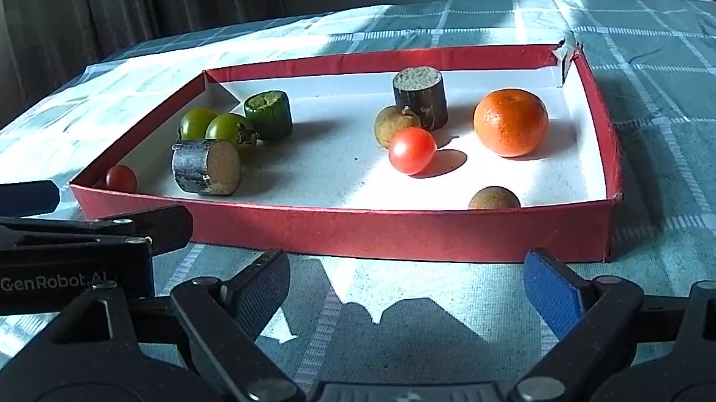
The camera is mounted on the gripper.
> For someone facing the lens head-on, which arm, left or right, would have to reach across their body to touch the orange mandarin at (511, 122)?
right
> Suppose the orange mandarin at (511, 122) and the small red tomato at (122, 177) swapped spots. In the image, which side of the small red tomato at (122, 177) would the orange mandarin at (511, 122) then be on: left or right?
left
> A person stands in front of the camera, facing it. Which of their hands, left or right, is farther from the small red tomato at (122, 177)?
left
